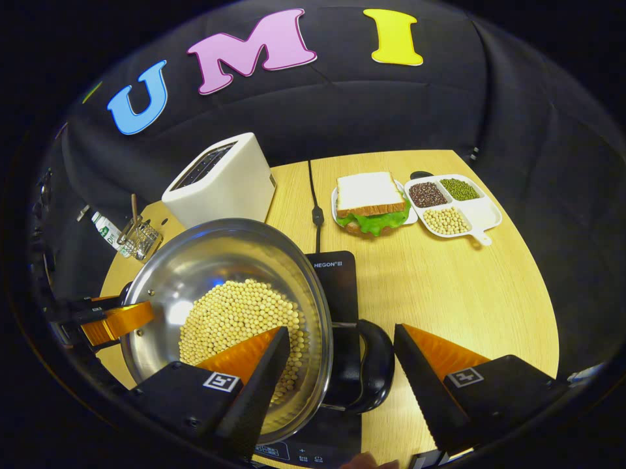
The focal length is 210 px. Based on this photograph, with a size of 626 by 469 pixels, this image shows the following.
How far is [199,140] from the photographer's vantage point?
0.58m

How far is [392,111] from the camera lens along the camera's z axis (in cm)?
50.9

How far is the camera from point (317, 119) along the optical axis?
1.806 ft

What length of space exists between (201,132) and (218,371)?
74.8 cm

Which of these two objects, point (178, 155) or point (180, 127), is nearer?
point (180, 127)

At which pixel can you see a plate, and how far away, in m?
(412, 215), 0.303 m

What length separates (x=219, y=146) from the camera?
1.200ft

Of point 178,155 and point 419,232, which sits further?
point 178,155

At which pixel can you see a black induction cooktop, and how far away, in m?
[334, 280], 0.229 m

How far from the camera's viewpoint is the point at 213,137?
58.0 cm

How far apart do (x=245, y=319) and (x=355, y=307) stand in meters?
0.12

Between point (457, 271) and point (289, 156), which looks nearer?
point (457, 271)

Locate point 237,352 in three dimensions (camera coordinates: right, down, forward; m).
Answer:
(-0.048, 0.080, 0.104)

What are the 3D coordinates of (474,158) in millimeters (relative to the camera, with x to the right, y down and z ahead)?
(626, -355, 604)

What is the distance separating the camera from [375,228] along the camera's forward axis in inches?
11.20

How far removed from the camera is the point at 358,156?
50.4 cm

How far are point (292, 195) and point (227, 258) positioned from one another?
10.08 inches

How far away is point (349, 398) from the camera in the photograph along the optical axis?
0.14 meters

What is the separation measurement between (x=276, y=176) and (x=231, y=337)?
45.1 centimetres
